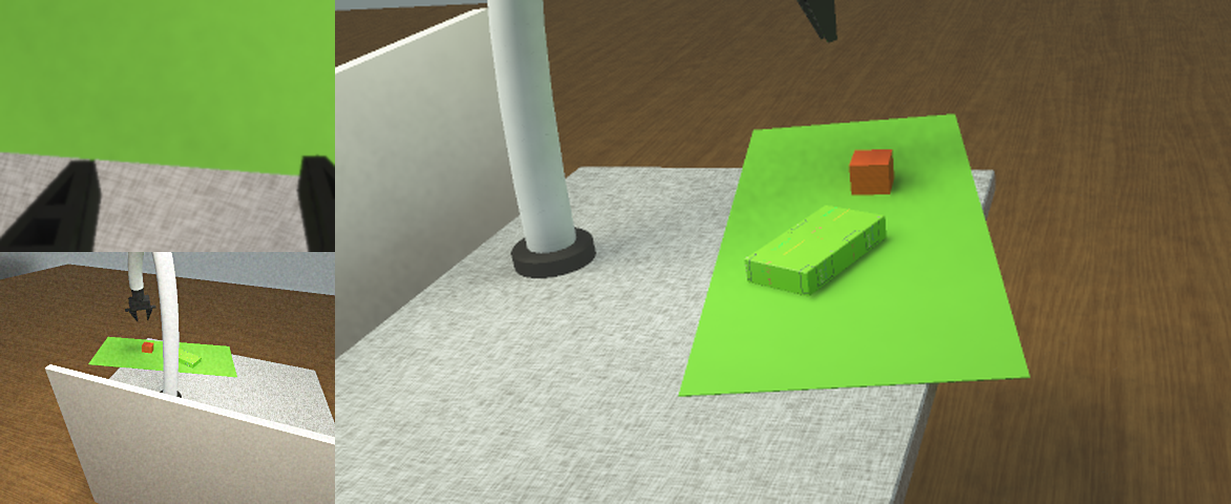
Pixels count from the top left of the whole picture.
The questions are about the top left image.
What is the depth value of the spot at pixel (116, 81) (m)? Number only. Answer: 0.302
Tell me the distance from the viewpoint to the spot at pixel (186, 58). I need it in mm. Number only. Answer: 298
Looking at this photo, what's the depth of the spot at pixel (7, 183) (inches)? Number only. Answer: 13.2
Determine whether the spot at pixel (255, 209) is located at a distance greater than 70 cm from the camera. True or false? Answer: false
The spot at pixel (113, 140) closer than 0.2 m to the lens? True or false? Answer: false
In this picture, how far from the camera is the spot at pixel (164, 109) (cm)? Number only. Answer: 31.5
